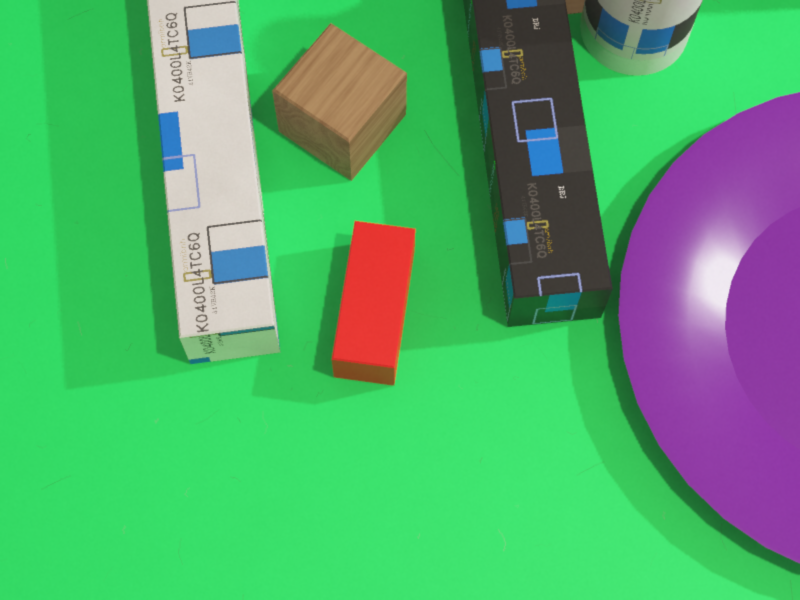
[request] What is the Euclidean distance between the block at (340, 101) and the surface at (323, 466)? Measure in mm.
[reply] about 162mm
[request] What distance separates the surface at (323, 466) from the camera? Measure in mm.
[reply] about 656mm
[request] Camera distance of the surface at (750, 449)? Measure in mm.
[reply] about 649mm
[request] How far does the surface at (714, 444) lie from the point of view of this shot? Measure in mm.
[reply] about 646mm
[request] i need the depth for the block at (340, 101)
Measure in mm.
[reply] about 668mm
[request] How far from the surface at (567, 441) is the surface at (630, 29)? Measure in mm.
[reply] about 190mm
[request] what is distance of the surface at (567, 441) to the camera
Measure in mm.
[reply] about 660mm
